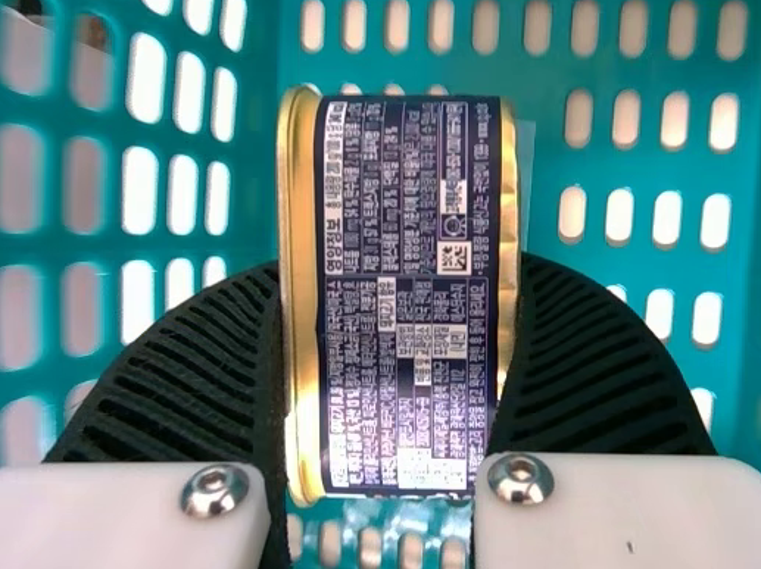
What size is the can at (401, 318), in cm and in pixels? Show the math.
Actual span: about 7.9 cm
Edges: (395, 96), (407, 494)
Span in the image = sqrt((407 - 395)^2 + (494 - 96)^2) = 398 px
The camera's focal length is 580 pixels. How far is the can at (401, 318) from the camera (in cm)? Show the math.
Depth = focal length * actual span / span in the image = 580 * 7.9 / 398 = 11.5 cm
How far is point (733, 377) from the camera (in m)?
0.223
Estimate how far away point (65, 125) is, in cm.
14.8
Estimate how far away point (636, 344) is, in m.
0.100
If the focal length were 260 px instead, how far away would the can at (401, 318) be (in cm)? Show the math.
Depth = focal length * actual span / span in the image = 260 * 7.9 / 398 = 5.2 cm
